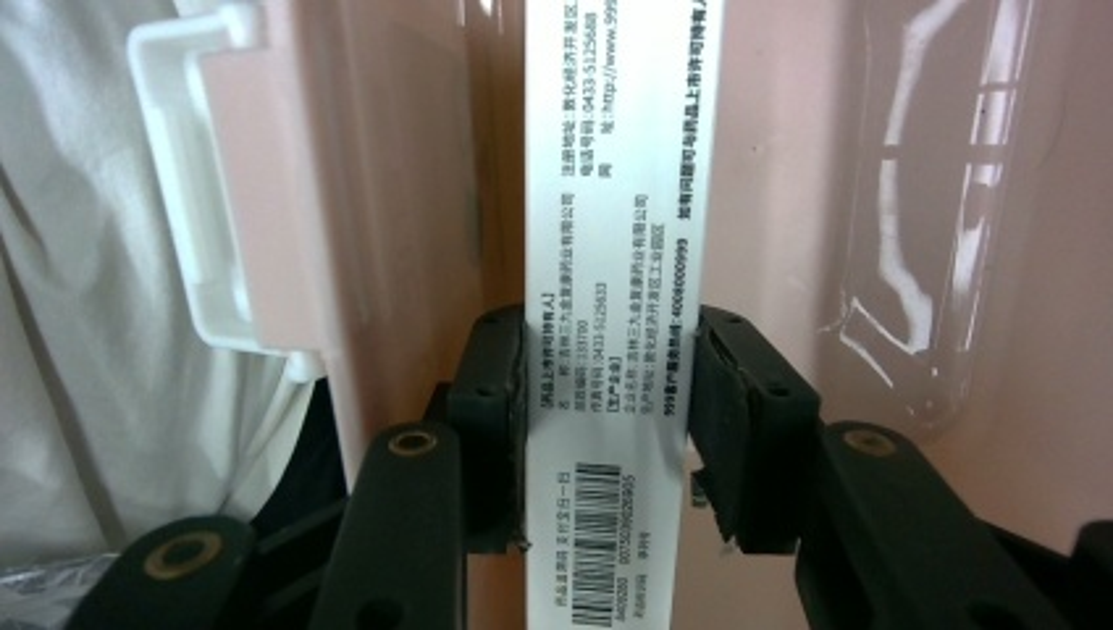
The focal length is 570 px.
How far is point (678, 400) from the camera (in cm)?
8.3
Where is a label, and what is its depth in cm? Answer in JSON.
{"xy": [620, 53], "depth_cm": 6.9}
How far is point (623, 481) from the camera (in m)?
0.09
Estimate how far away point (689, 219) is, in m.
0.07
